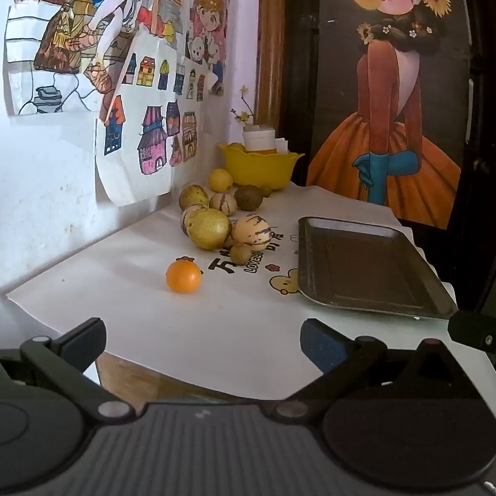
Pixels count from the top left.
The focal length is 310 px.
**Question:** Considering only the lemon and the small orange @ (183, 276), is the small orange @ (183, 276) in the foreground or the background?
**Answer:** the foreground

**Question:** Suppose scene points in front of the lens get negative z values. Which object's z is the maximum of the two, the lemon or the yellow-green pear?
**Answer:** the yellow-green pear

